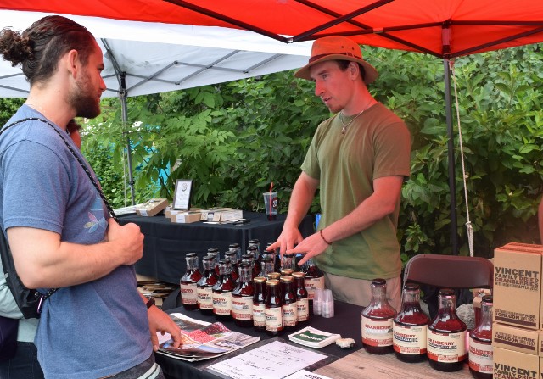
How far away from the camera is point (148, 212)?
4.50m

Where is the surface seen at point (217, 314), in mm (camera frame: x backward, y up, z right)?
(-1886, -442, -189)

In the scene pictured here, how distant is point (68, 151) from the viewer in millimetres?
1267

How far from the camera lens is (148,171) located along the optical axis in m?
5.44

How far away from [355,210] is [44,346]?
4.06 ft

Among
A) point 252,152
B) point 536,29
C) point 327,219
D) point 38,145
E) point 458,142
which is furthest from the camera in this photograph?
point 252,152

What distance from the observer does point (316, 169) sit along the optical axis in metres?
2.54

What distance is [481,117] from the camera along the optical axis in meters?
3.83

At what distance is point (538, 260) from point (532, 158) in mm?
2945

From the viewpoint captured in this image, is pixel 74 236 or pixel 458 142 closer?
pixel 74 236

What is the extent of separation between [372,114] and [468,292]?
132cm

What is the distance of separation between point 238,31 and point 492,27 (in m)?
1.45

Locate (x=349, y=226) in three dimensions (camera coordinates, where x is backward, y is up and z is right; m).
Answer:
(-2.11, -0.15, 0.31)

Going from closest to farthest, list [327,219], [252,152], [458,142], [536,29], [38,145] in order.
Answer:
[38,145]
[327,219]
[536,29]
[458,142]
[252,152]

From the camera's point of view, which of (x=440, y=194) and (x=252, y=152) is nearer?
(x=440, y=194)

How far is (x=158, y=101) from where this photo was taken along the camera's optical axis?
6.94 metres

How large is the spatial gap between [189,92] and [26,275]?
5214 millimetres

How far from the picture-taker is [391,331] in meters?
1.49

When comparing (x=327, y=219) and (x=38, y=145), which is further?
(x=327, y=219)

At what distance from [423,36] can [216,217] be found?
1913mm

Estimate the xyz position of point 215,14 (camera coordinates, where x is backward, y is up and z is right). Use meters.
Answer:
(-2.62, 0.85, -0.27)

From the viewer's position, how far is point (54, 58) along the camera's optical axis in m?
1.30

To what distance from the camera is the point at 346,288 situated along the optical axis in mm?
2242
